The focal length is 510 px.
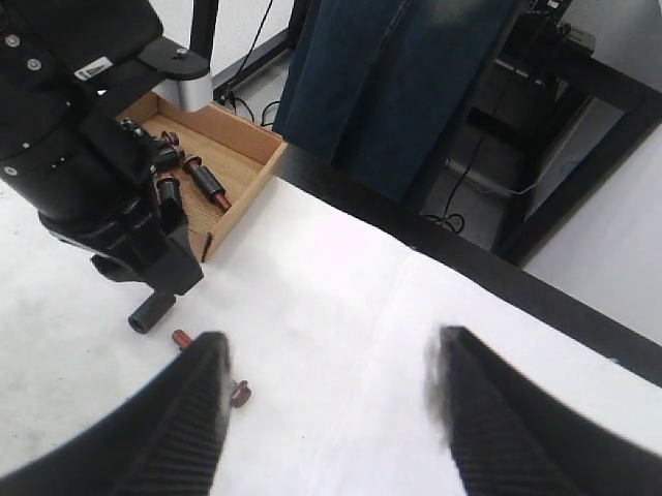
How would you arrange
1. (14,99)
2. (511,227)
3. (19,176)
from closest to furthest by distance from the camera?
(14,99) < (19,176) < (511,227)

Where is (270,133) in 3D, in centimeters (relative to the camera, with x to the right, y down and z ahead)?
(-6.2, -9.3, 51.7)

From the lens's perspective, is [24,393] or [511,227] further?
[511,227]

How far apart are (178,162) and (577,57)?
0.943 metres

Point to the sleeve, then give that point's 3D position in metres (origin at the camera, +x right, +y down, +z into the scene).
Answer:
[151, 311], at (-0.133, 0.064, 0.375)

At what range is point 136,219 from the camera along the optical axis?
26.1 centimetres

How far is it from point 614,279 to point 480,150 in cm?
115.0

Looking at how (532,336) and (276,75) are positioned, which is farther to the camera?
(276,75)

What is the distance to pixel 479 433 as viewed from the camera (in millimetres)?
93

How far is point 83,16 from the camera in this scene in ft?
0.694

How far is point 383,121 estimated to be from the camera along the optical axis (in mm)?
1139

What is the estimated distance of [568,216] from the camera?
4.422 feet

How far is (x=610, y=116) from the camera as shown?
127.1 centimetres

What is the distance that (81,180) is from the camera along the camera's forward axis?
24.8 cm

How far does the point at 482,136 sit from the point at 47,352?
1975 millimetres

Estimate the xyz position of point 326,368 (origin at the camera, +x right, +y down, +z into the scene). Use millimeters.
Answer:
(-4, 114, 403)

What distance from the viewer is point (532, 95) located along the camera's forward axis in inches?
89.63

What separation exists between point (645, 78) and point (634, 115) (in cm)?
8.0
